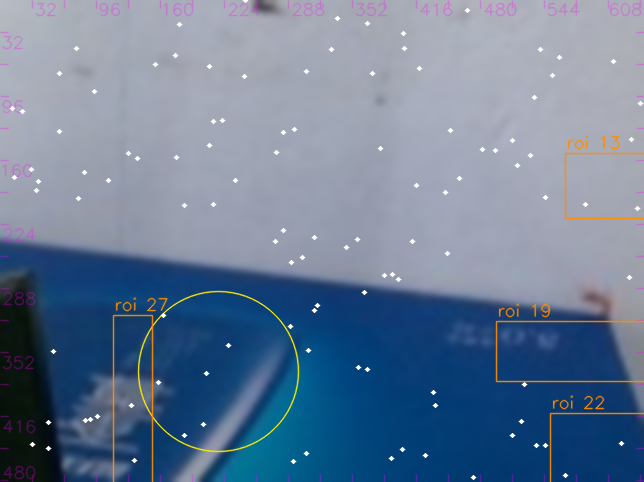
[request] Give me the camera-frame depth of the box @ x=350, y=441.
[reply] Somewhere near 22.8 centimeters.
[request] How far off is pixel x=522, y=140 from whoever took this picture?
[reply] It's roughly 30.9 centimeters from the lens.
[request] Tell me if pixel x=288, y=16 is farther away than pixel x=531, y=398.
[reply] yes
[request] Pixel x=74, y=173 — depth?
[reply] Roughly 32.9 centimeters from the viewpoint.
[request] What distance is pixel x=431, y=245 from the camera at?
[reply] I'd estimate 32.1 centimeters.
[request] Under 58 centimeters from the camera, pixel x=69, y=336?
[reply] yes
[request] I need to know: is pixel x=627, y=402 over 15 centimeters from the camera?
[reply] yes
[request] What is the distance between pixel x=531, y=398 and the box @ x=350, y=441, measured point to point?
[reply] That's roughly 5.5 centimeters.
